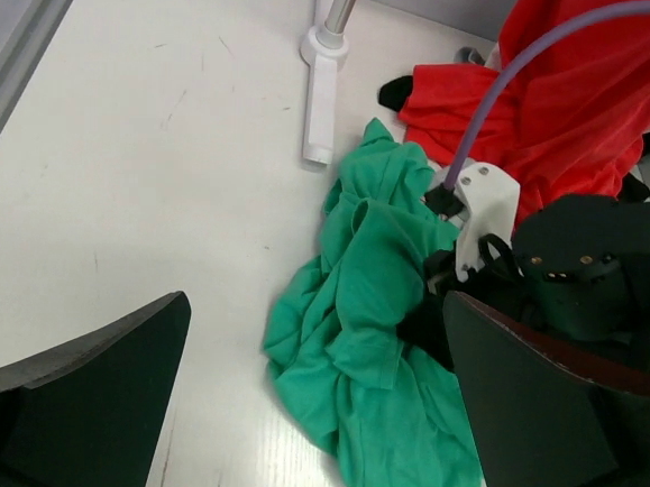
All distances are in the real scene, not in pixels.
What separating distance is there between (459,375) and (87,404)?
0.332 feet

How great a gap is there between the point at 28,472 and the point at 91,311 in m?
0.331

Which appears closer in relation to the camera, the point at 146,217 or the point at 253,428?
the point at 253,428

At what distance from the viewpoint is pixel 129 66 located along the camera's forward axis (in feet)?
1.586

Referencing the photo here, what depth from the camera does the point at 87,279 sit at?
37.3 cm

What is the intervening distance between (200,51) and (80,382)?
51.7 centimetres

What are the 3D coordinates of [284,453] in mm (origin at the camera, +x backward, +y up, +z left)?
(-356, -172, 33)

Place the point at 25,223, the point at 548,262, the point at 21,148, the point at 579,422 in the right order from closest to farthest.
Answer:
the point at 579,422 → the point at 548,262 → the point at 25,223 → the point at 21,148

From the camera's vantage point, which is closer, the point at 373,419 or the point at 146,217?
the point at 373,419

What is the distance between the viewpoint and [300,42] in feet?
1.887

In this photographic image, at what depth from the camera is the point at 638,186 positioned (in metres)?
0.610

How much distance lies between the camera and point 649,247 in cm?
18.8

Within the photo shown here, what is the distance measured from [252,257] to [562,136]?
343 mm

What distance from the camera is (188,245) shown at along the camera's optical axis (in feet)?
1.351

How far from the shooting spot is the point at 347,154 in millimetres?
514

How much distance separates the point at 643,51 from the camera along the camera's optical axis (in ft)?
1.278

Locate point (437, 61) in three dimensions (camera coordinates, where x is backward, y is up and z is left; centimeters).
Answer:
(-63.8, 26.4, -16.2)

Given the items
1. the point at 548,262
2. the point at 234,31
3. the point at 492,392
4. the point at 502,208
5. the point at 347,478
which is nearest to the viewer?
the point at 492,392

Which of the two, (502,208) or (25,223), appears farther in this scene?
(25,223)

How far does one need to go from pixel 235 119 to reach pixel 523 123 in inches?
13.28

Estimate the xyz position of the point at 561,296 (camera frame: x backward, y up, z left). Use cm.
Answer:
(-21.5, -2.6, -11.6)

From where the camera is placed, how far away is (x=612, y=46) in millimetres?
423
